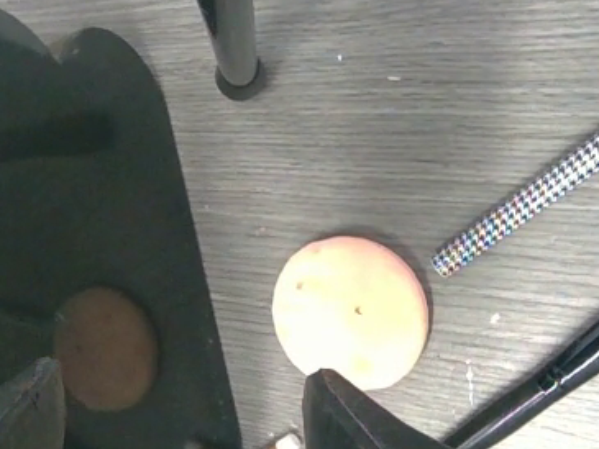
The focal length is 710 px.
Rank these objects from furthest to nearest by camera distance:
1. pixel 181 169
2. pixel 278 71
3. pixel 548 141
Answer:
pixel 181 169, pixel 278 71, pixel 548 141

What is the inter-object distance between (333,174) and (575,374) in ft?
0.353

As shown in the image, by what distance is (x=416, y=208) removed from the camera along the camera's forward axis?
0.264m

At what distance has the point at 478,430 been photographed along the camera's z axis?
0.837 ft

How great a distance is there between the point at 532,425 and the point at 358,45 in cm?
14.8

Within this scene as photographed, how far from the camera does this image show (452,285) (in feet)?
0.860

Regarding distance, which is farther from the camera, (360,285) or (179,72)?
(179,72)

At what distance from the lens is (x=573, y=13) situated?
0.792 ft

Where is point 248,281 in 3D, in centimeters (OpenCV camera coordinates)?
(-2.2, 2.3, 29.2)

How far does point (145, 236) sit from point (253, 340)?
0.067 metres

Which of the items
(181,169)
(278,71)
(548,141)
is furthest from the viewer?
(181,169)

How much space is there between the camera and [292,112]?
0.279 metres

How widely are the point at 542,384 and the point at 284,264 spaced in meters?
0.102

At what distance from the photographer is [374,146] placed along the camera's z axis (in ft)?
0.879

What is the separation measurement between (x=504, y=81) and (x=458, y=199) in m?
0.041

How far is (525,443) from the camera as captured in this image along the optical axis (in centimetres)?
25.7

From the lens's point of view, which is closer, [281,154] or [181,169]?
[281,154]

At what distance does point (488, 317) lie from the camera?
0.258m

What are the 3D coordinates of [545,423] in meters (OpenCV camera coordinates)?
(0.084, 0.070, 0.254)

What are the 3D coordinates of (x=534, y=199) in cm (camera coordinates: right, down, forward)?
(7.4, -0.7, 24.3)

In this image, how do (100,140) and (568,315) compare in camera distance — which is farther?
(100,140)

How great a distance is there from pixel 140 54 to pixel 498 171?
0.152m

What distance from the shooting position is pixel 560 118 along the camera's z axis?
24.5 centimetres
